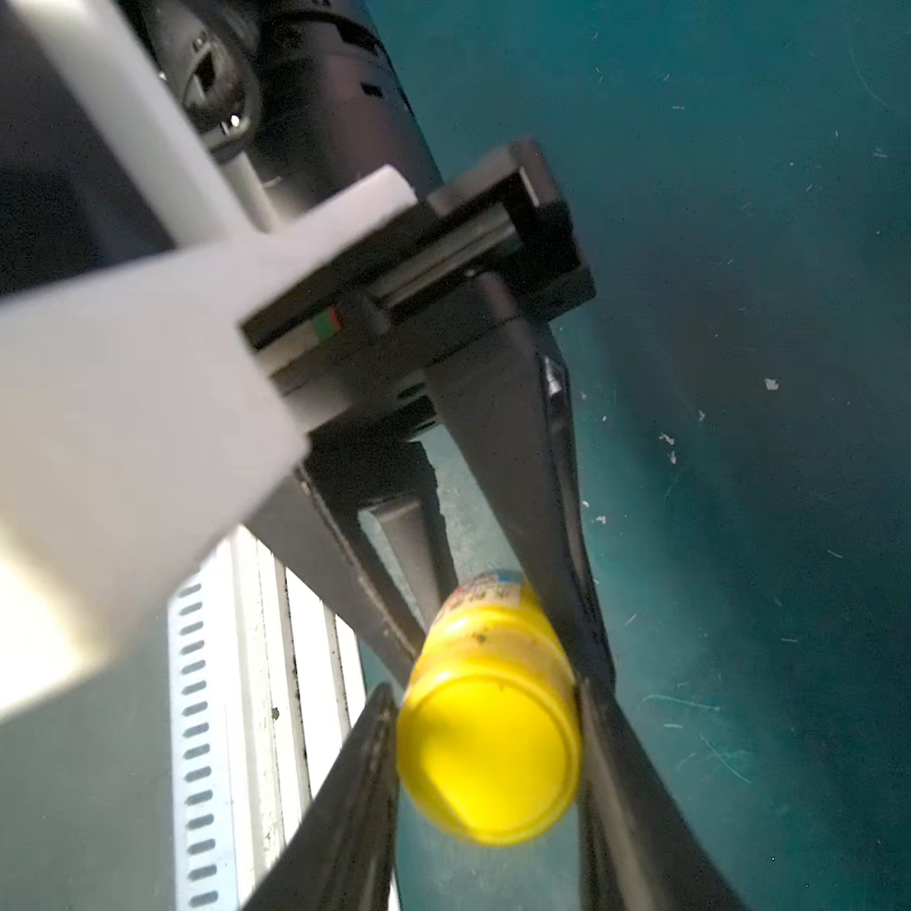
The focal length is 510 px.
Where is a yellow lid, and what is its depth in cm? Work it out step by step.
Pixel: (490, 761)
Endpoints: (400, 711), (579, 707)
Size in pixels = sqrt((579 - 400)^2 + (711 - 707)^2) = 179 px
Physical size: about 3.0 cm
Depth = focal length * physical size / size in pixels = 510 * 3.0 / 179 = 8.5 cm
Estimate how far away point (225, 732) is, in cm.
30.3
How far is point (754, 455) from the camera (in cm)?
26.5
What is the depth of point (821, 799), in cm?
21.7
